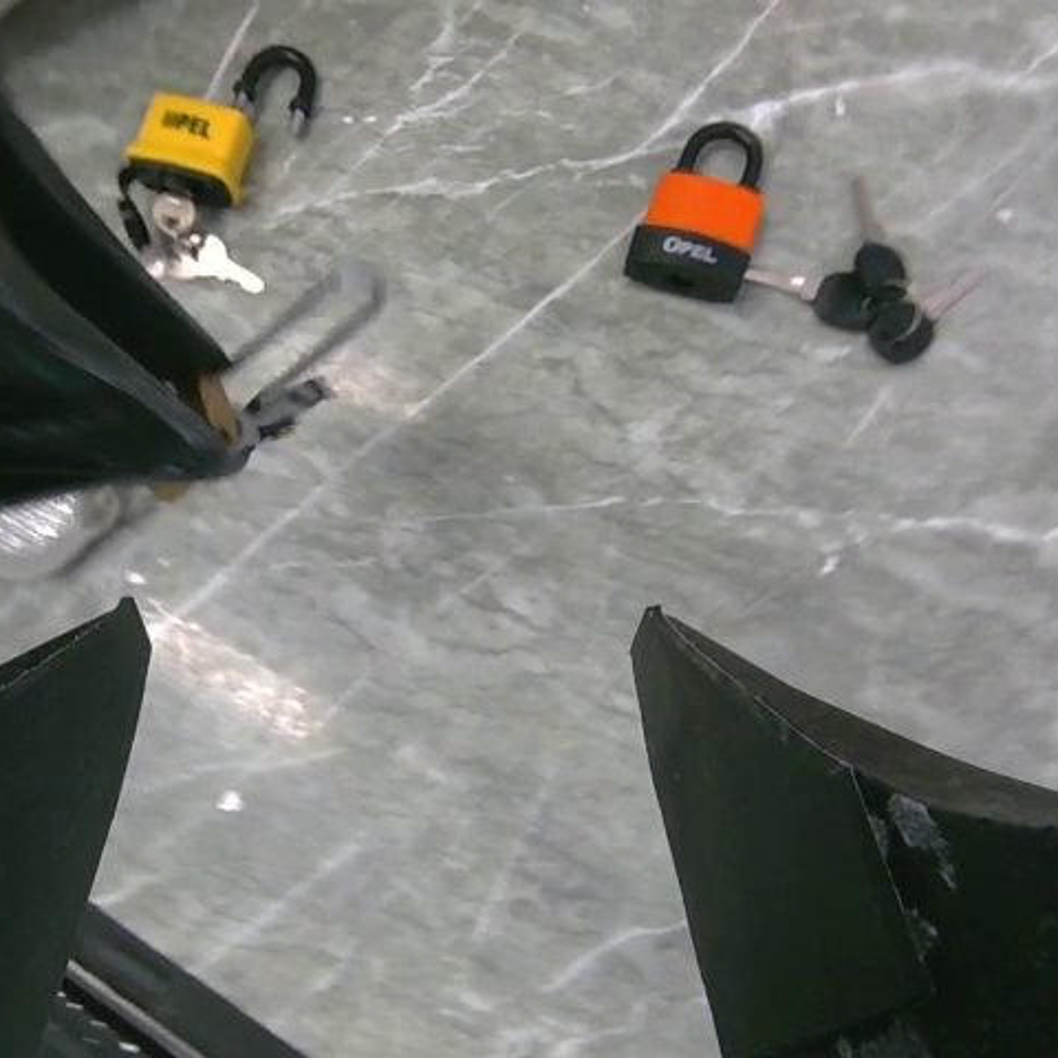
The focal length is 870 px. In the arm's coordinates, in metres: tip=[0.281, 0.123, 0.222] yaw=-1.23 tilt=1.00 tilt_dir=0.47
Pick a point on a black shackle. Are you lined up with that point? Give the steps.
Black shackle: pixel (276, 56)
Spot straight below the gripper: (516, 625)
Error right in the picture ≈ -0.102 m
Error up in the picture ≈ 0.256 m
Picture right, in the arm's axes = (cos(yaw), sin(yaw)) = (cos(-1.23), sin(-1.23)) = (0.334, -0.942)
Picture up, in the arm's axes = (-sin(yaw), cos(yaw)) = (0.942, 0.334)
Move = error right × picture right + error up × picture up = -0.102 × (0.334, -0.942) + 0.256 × (0.942, 0.334) = (0.207, 0.182) m
Target = tip + move = (0.281, 0.123) + (0.207, 0.182) = (0.488, 0.305) m
Length of the move = √(0.207² + 0.182²) = 0.276 m
Lined up (within 0.02 m)? 0.276 ≥ 0.02, so no
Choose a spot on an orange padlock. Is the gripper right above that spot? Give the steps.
Orange padlock: pixel (693, 243)
Spot straight below the gripper: (516, 625)
Error right in the picture ≈ 0.073 m
Error up in the picture ≈ 0.146 m
Picture right, in the arm's axes = (cos(yaw), sin(yaw)) = (cos(-1.23), sin(-1.23)) = (0.334, -0.942)
Picture up, in the arm's axes = (-sin(yaw), cos(yaw)) = (0.942, 0.334)
Move = error right × picture right + error up × picture up = 0.073 × (0.334, -0.942) + 0.146 × (0.942, 0.334) = (0.162, -0.020) m
Target = tip + move = (0.281, 0.123) + (0.162, -0.020) = (0.443, 0.103) m
Length of the move = √(0.162² + (-0.020)²) = 0.163 m
Lined up (within 0.02 m)? 0.163 ≥ 0.02, so no
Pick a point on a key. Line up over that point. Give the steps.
Key: pixel (838, 303)
Spot straight below the gripper: (516, 625)
Error right in the picture ≈ 0.130 m
Error up in the picture ≈ 0.127 m
Picture right, in the arm's axes = (cos(yaw), sin(yaw)) = (cos(-1.23), sin(-1.23)) = (0.334, -0.942)
Picture up, in the arm's axes = (-sin(yaw), cos(yaw)) = (0.942, 0.334)
Move = error right × picture right + error up × picture up = 0.130 × (0.334, -0.942) + 0.127 × (0.942, 0.334) = (0.163, -0.080) m
Target = tip + move = (0.281, 0.123) + (0.163, -0.080) = (0.444, 0.043) m
Length of the move = √(0.163² + (-0.080)²) = 0.182 m
Lined up before moving (within 0.02 m)? 0.182 ≥ 0.02, so no
